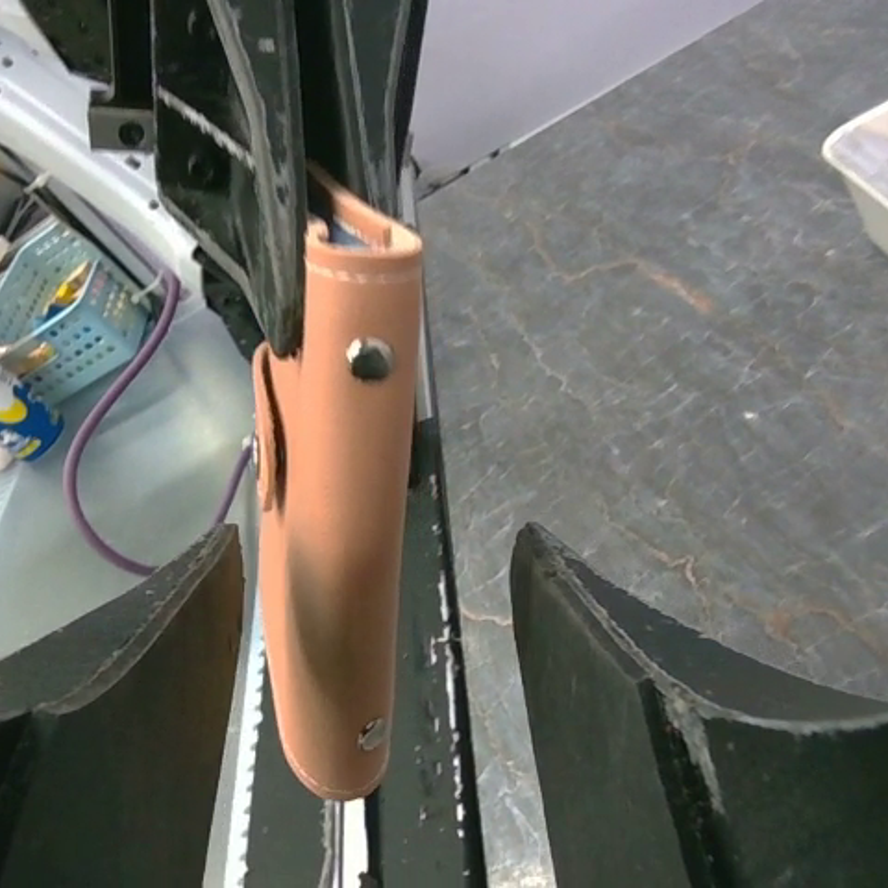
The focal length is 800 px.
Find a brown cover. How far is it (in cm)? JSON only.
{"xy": [337, 420], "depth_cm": 11.9}
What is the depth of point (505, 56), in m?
0.680
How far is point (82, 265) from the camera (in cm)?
102.1
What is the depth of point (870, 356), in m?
0.357
